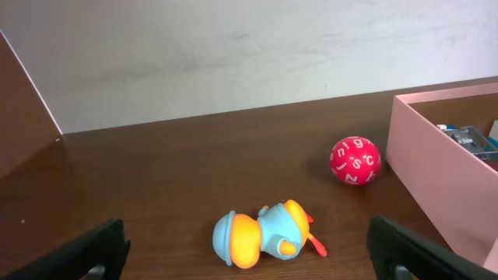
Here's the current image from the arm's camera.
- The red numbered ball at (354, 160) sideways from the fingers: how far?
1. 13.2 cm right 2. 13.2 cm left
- 1.
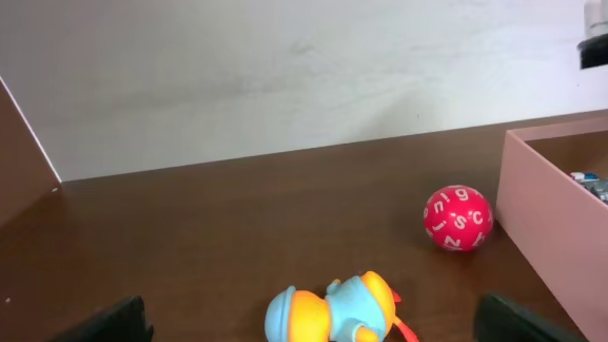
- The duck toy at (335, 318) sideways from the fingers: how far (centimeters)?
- 1.6 cm right
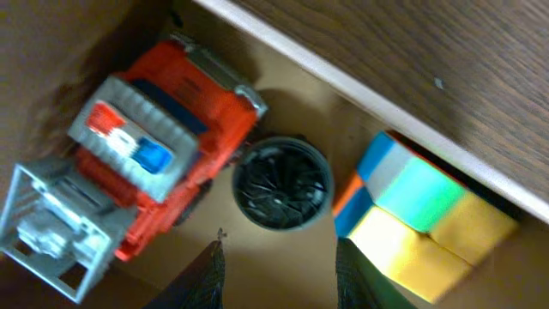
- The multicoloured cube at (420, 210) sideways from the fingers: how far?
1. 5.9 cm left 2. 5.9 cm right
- 2.
